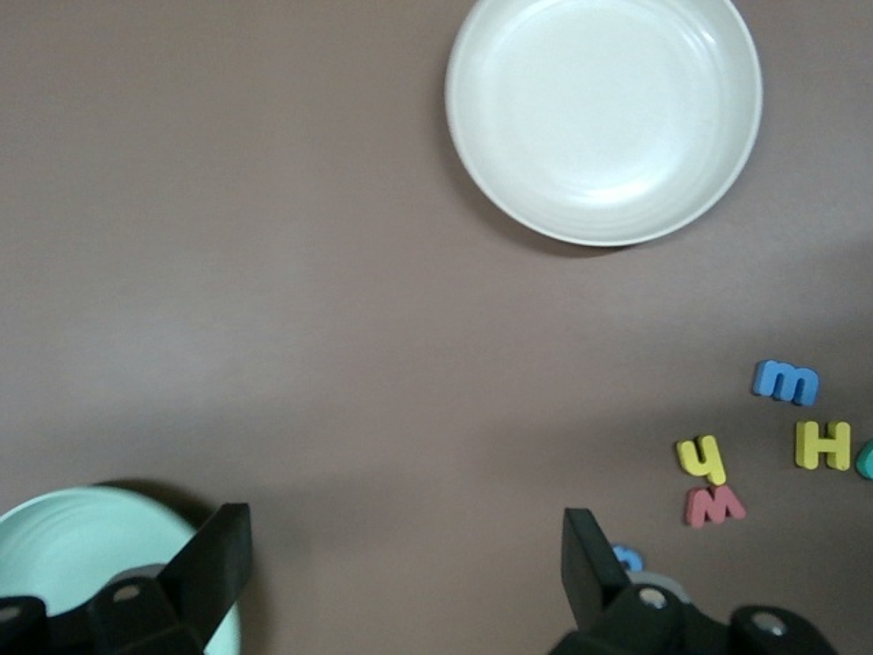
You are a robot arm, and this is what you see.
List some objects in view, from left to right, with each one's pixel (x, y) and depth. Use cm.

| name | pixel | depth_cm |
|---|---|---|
| mint green plate | [62, 547] | 36.6 |
| white plate | [585, 122] | 36.0 |
| red letter M | [712, 504] | 34.7 |
| blue letter m | [780, 381] | 35.0 |
| yellow letter H | [809, 445] | 34.6 |

